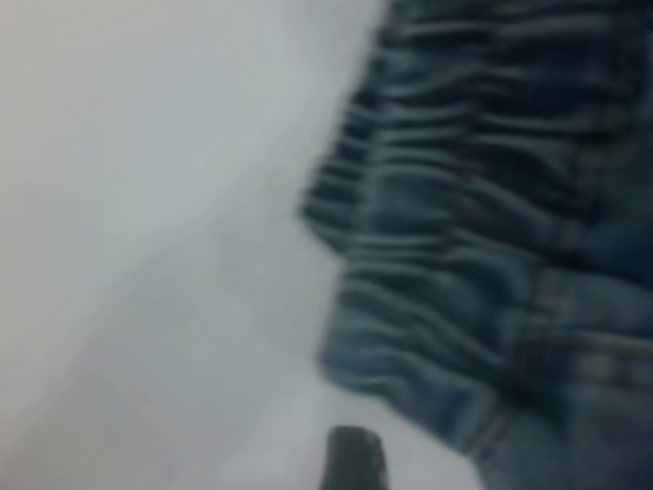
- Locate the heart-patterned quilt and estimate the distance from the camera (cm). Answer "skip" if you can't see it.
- skip
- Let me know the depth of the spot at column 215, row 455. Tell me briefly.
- About 30.3 cm from the camera.
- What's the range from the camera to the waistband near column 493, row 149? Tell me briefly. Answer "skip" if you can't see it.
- Depth: 24.3 cm.
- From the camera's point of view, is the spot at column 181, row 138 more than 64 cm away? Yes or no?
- no
